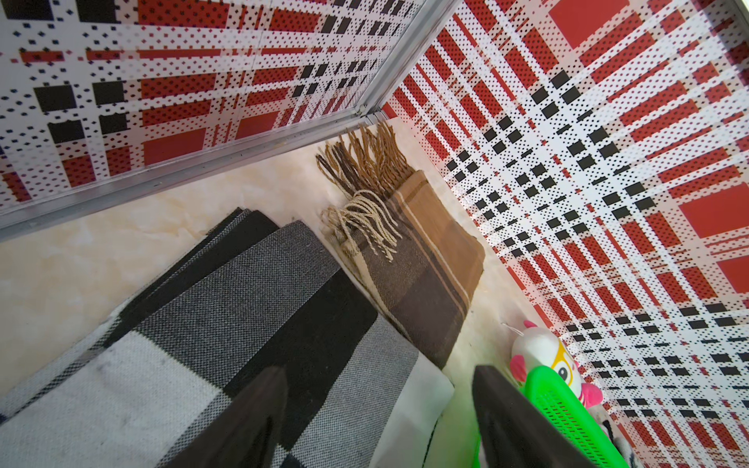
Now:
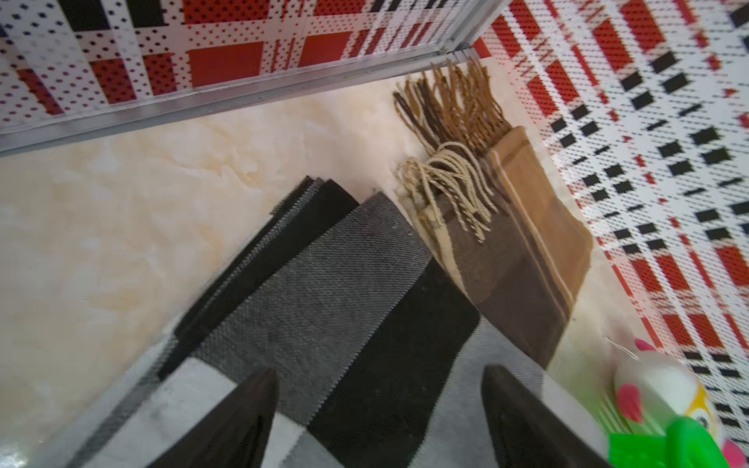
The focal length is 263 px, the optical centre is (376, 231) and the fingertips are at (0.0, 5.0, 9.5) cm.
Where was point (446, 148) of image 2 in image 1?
[359, 195]
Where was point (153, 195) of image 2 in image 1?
[122, 258]
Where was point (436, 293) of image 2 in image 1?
[340, 295]
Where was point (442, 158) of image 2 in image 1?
[355, 203]
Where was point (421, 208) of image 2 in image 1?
[342, 241]
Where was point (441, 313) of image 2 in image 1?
[344, 310]
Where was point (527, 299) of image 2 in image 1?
[431, 301]
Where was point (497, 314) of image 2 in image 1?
[406, 314]
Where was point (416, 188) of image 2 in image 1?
[337, 227]
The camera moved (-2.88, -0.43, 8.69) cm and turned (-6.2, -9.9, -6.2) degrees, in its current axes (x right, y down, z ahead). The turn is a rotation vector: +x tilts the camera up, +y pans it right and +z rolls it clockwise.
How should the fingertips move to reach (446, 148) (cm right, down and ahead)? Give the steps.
In image 1: (359, 195)
Lens distortion: small
With the camera's turn undone = (359, 195) rotated by (6.2, 9.9, 6.2) degrees = (410, 166)
Parallax in x = 410 - 446 = -36 px
Pixels from centre = 410 - 376 = 34 px
Depth = (focal length * move right - pixels from centre * move ahead) / parallax = (263 * (-2.88) - 34 * 8.69) / (-36) = (-757.44 - 295.46) / (-36) = -1052.9 / (-36) = 29.2 cm
Right of the camera ≈ 7.8 cm
Down from the camera ≈ -8.6 cm
Offset = (right, down, depth) - fingertips = (7.8, -8.6, 29.2) - (0.0, 5.0, 9.5) = (7.8, -13.6, 19.7) cm
Would closing now pinch that exact spot? no
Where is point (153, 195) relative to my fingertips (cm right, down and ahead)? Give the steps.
In image 1: (122, 258)
Lens distortion: small
With the camera's turn undone = (122, 258) rotated by (6.2, 9.9, 6.2) degrees = (198, 206)
Parallax in x = 198 - 153 = 45 px
Pixels from centre = 198 - 376 = -178 px
Depth = (focal length * move right - pixels from centre * move ahead) / parallax = (263 * (-2.88) - (-178) * 8.69) / 45 = (-757.44 - (-1546.82)) / 45 = 789.38 / 45 = 17.5 cm
Right of the camera ≈ -14.9 cm
Down from the camera ≈ -2.2 cm
Offset = (right, down, depth) - fingertips = (-14.9, -2.2, 17.5) - (0.0, 5.0, 9.5) = (-14.9, -7.2, 8.0) cm
Would closing now pinch that exact spot? no
